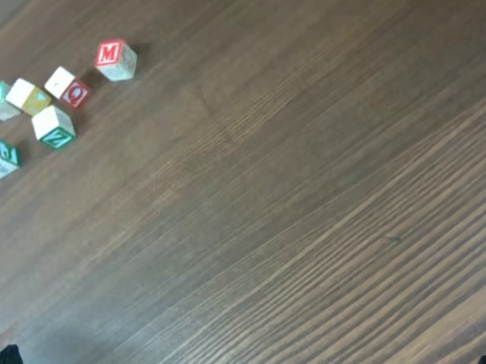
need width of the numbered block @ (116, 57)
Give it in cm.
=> 4 centimetres or so.
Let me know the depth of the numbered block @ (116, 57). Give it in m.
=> 0.48 metres, roughly.
